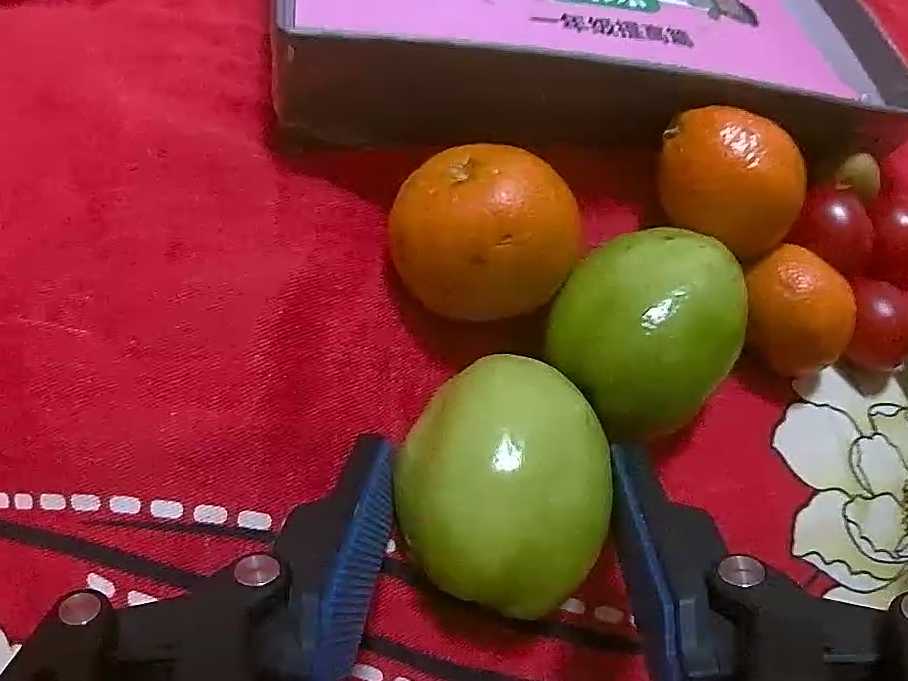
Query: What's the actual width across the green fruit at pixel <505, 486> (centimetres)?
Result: 4.0 cm
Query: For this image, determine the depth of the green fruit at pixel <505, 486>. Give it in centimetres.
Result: 9.7 cm
